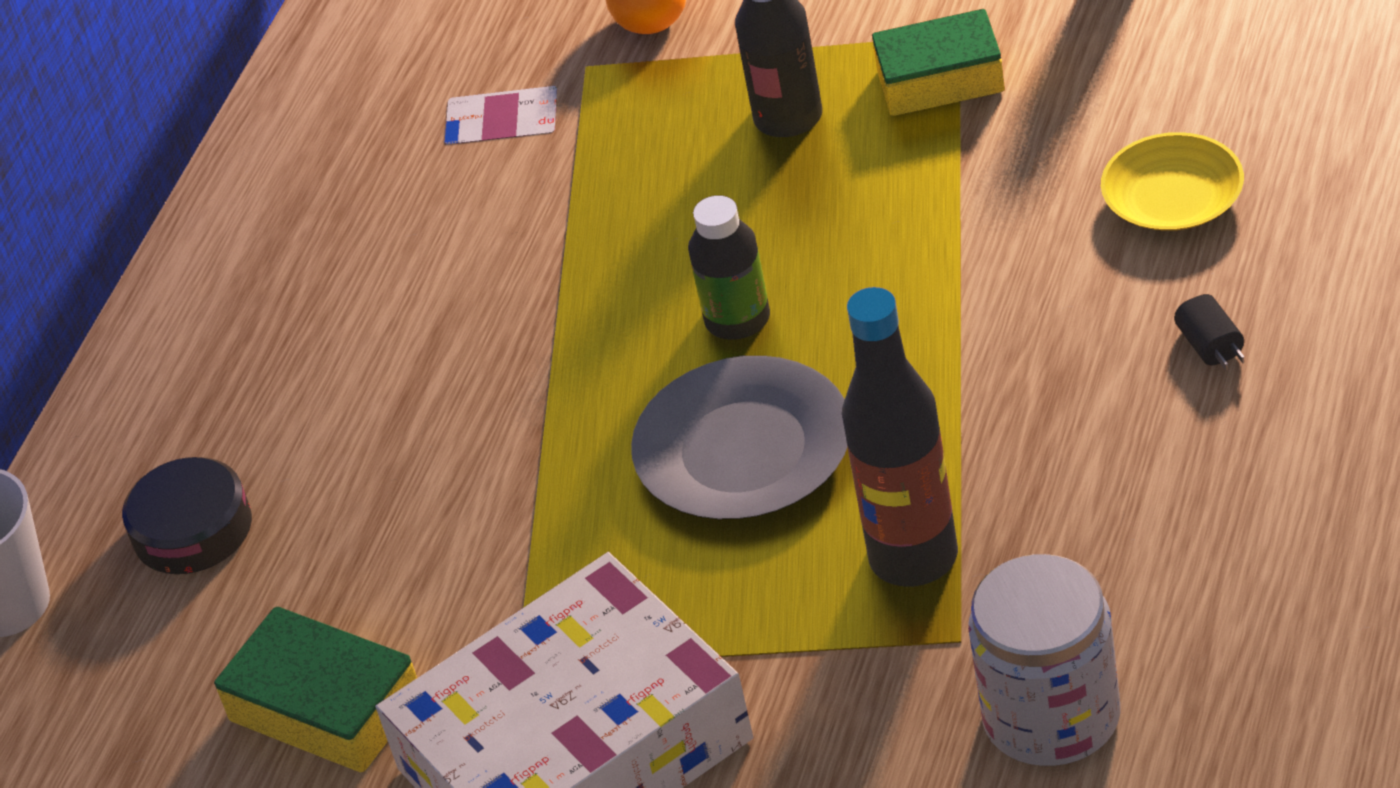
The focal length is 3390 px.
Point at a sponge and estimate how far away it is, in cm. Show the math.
Location: (313, 687)
Edge pixels: (289, 744), (335, 628)
Apparent size = √((335 − 289)² + (744 − 628)²) = 125 px
True size ≈ 8.1 cm
Distance from the camera = focal length × true size / apparent size = 3390 × 8.1 / 125 = 219.7 cm
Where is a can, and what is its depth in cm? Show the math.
Location: (187, 515)
Edge pixels: (130, 538), (244, 491)
Apparent size = √((244 − 130)² + (538 − 491)²) = 123 px
True size ≈ 8.3 cm
Distance from the camera = focal length × true size / apparent size = 3390 × 8.3 / 123 = 228.8 cm
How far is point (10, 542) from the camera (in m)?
2.259
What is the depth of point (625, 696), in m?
2.110
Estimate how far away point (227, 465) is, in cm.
235.8
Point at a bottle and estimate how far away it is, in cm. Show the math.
Location: (727, 271)
Edge pixels: (693, 274), (759, 261)
Apparent size = √((759 − 693)² + (274 − 261)²) = 67 px
True size ≈ 4.7 cm
Distance from the camera = focal length × true size / apparent size = 3390 × 4.7 / 67 = 237.8 cm
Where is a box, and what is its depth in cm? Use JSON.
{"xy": [572, 697], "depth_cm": 211.6}
